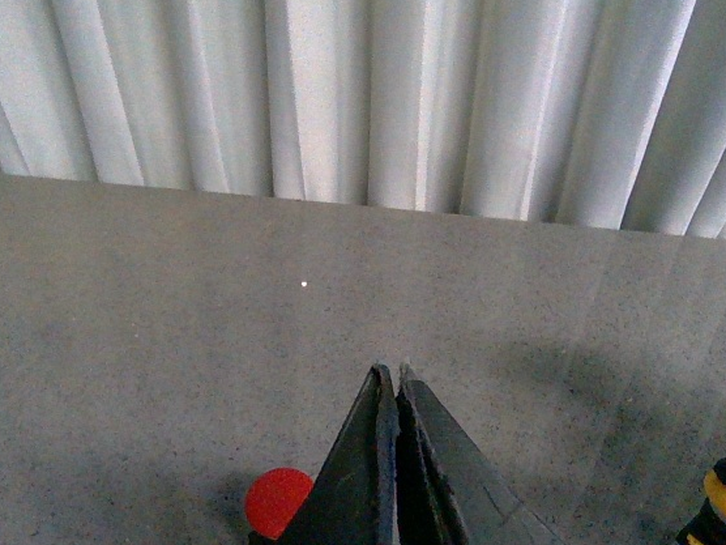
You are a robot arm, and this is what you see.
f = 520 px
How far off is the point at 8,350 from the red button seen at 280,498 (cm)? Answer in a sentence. That's roughly 34.9 cm.
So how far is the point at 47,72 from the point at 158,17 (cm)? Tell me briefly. 19.2 cm or so.
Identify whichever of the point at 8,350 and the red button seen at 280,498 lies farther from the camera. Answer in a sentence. The point at 8,350, it's more distant.
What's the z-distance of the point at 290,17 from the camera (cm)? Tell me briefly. 57.8 cm, roughly.
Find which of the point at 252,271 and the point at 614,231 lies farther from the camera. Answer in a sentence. The point at 614,231 is deeper.
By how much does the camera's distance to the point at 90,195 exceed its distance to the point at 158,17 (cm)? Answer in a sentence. The gap is 12.8 cm.
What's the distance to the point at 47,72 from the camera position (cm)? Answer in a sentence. That's 69.0 cm.
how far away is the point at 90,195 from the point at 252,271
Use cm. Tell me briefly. ~34.6 cm
